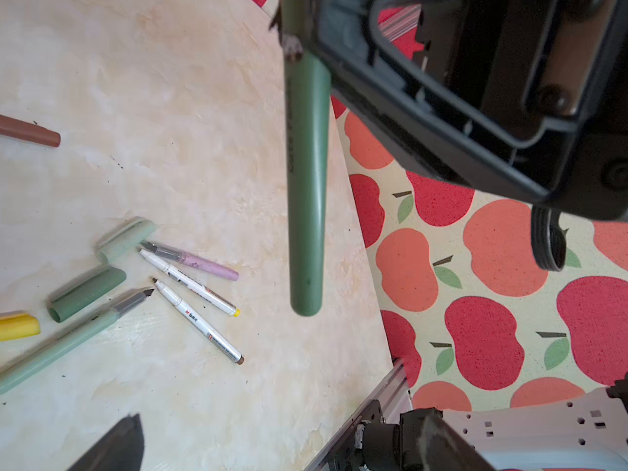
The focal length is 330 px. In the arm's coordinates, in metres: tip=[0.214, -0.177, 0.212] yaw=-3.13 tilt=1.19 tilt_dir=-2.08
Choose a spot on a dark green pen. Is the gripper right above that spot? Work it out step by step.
Dark green pen: at (307, 186)
Spot straight below the gripper: (23, 429)
Gap right in the image: about -0.023 m (measured parallel to the ground, though from here the point appears right of the landing spot)
Gap up in the image: about 0.055 m
Image right, in the arm's axes = (cos(yaw), sin(yaw)) = (cos(-3.13), sin(-3.13)) = (-1.000, -0.012)
Image up, in the arm's axes = (-sin(yaw), cos(yaw)) = (0.012, -1.000)
Move = gap right * image right + gap up * image up = -0.023 * (-1.000, -0.012) + 0.055 * (0.012, -1.000) = (0.024, -0.055) m
New position = tip + move = (0.214, -0.177) + (0.024, -0.055) = (0.238, -0.232) m
Length of the move = sqrt(0.024^2 + (-0.055)^2) = 0.060 m
Lined up (within 0.02 m)? 0.060 >= 0.02, so no
